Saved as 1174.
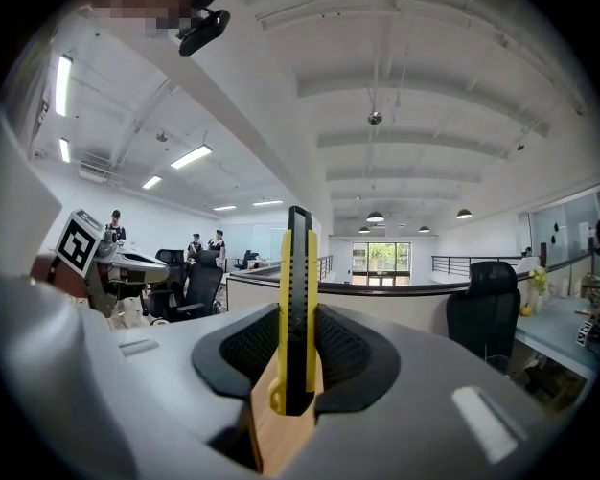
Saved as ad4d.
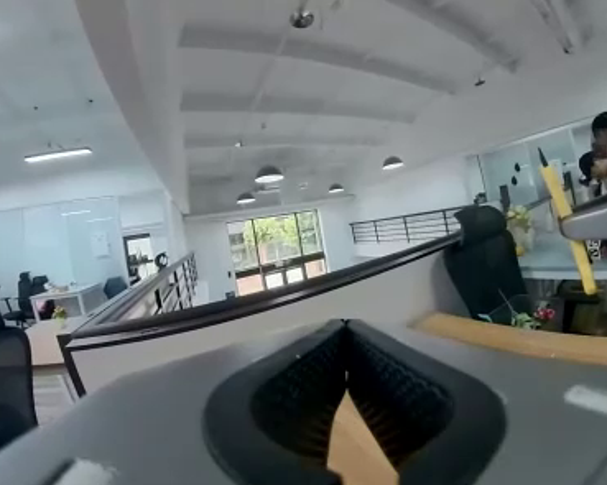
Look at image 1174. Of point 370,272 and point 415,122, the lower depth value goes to point 415,122.
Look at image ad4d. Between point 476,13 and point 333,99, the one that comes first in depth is point 476,13.
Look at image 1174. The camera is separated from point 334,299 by 2.4 feet.
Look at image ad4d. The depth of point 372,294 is 2.9 feet.
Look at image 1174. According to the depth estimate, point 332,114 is 7.3 feet from the camera.
